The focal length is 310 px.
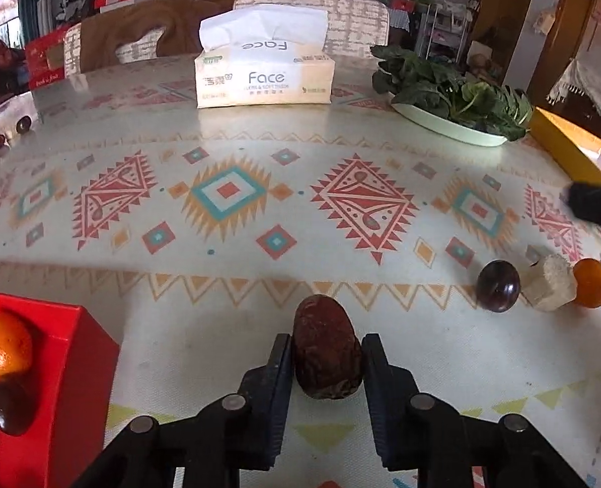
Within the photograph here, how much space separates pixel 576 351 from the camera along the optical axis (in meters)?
0.126

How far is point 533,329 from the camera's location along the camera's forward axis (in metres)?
0.138

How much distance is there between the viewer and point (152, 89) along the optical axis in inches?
13.52

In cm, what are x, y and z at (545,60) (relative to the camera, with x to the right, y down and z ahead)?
(196.9, -159.9, 161.7)

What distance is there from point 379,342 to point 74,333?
113mm

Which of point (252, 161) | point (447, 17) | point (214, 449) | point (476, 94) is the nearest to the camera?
point (214, 449)

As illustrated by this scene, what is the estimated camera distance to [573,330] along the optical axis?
13.7cm

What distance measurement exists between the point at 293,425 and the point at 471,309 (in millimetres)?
110

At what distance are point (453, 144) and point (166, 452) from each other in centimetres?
33.1

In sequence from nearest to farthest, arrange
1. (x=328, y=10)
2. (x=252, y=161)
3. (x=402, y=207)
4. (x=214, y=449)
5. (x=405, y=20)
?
(x=214, y=449) < (x=402, y=207) < (x=252, y=161) < (x=328, y=10) < (x=405, y=20)

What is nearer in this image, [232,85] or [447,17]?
[232,85]

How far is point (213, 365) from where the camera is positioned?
0.122 m

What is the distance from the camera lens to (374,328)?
0.454ft

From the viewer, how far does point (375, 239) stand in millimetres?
178

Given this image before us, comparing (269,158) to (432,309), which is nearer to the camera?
(432,309)

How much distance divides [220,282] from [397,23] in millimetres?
2880

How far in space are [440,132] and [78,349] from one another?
340mm

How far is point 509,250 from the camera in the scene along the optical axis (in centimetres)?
18.0

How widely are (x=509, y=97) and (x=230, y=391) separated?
39.7cm

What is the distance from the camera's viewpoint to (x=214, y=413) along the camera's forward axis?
68mm

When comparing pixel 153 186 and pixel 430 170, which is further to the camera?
pixel 430 170

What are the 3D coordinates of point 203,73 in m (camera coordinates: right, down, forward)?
(-0.095, -0.163, 0.253)

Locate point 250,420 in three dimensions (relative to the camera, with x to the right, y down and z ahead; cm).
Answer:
(-1.4, 4.5, 7.0)
